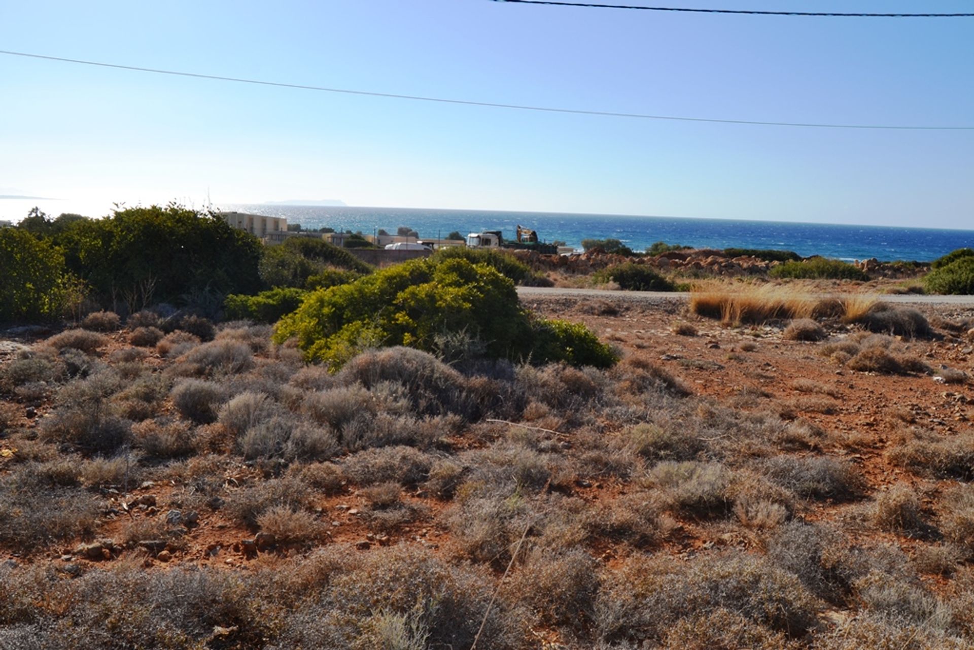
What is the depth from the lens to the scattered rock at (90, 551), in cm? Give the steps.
Edges: (75, 552), (104, 553)
Actual span parallel to the image plane ≈ 16.8 cm
Apparent span = sqrt((104 - 75)^2 + (553 - 552)^2) = 29 px
Focal length ≈ 690 px
Depth = focal length * actual span / apparent span = 690 * 16.8 / 29 = 399.7 cm
